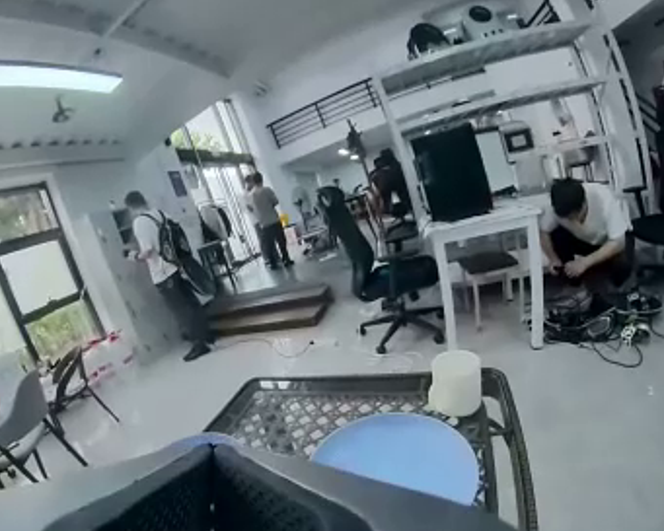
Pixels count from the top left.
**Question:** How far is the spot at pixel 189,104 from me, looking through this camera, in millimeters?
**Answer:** Approx. 2974 millimeters

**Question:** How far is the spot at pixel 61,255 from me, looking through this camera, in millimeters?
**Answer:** Approx. 2461 millimeters

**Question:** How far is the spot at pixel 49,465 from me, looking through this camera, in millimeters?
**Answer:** Approx. 1117 millimeters

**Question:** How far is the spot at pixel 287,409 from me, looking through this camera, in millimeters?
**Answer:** Approx. 630 millimeters

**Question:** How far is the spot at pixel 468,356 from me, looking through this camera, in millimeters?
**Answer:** Approx. 522 millimeters

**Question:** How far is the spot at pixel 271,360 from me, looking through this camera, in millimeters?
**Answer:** Approx. 2255 millimeters

